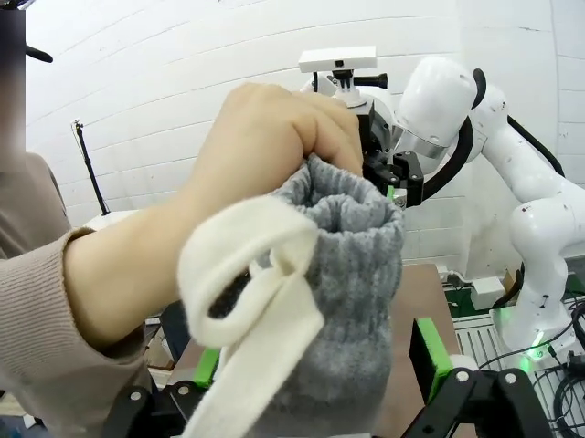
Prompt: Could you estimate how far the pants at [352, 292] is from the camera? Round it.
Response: I'd say 8 cm.

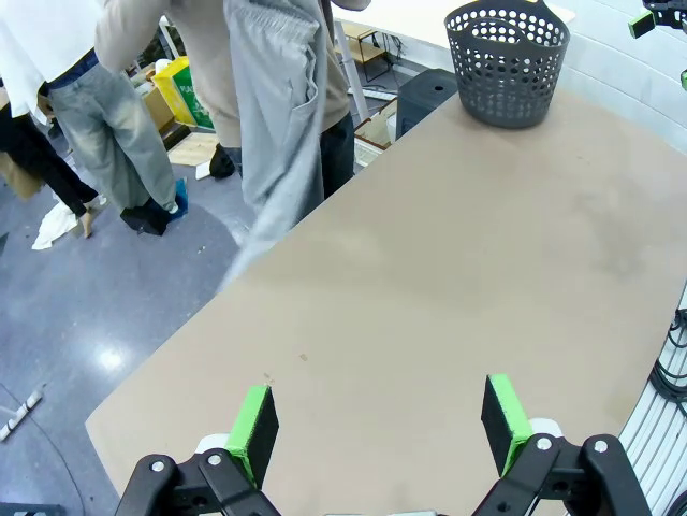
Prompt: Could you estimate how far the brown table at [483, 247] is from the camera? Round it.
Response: I'd say 56 cm.

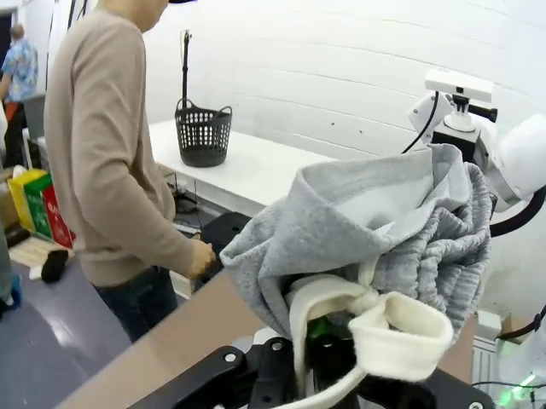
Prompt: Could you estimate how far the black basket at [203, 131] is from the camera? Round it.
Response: I'd say 120 cm.

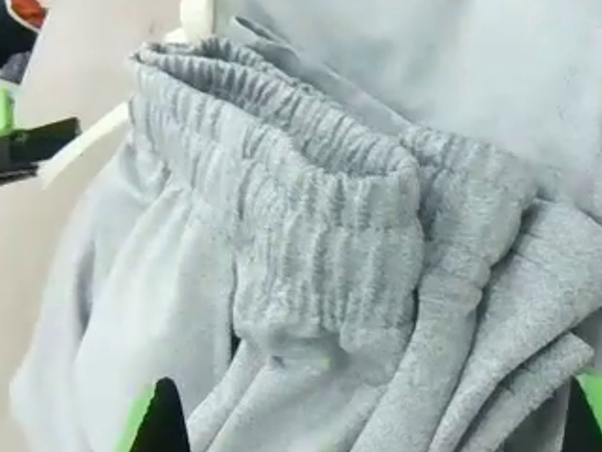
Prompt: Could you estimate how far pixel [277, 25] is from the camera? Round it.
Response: I'd say 29 cm.

